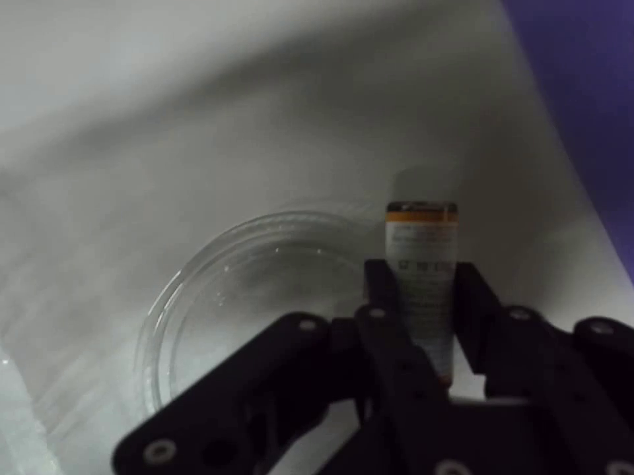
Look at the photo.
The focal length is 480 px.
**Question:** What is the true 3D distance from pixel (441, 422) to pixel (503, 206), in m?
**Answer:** Approximately 0.154 m.

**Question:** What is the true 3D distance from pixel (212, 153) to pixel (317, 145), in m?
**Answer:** Approximately 0.044 m.

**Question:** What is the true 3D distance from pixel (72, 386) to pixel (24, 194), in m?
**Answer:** Approximately 0.080 m.

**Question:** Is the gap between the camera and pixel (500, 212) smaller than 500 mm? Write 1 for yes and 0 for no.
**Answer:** 1

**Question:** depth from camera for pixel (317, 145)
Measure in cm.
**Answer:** Depth: 20.9 cm.

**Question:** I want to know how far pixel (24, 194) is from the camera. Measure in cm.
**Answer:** Pixel (24, 194) sits about 20.0 cm away.

